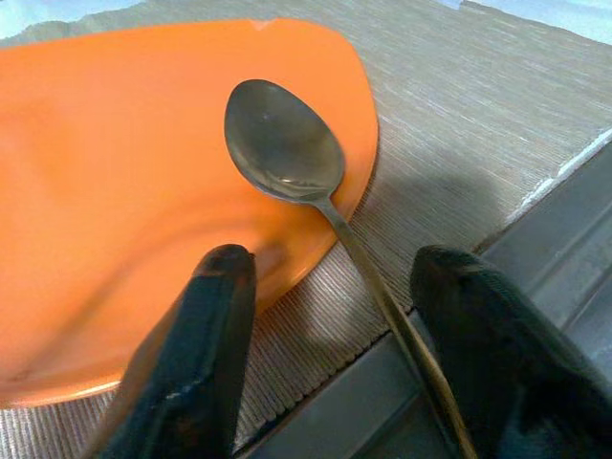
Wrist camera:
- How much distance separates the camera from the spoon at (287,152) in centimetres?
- 13.8 centimeters
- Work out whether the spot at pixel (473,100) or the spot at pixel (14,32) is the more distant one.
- The spot at pixel (14,32)
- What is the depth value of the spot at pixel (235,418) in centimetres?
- 7.5 centimeters
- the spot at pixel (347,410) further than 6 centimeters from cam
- Yep
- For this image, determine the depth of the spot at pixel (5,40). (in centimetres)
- 27.2 centimeters
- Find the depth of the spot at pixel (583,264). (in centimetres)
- 13.2 centimeters
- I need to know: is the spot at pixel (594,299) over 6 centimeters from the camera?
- Yep
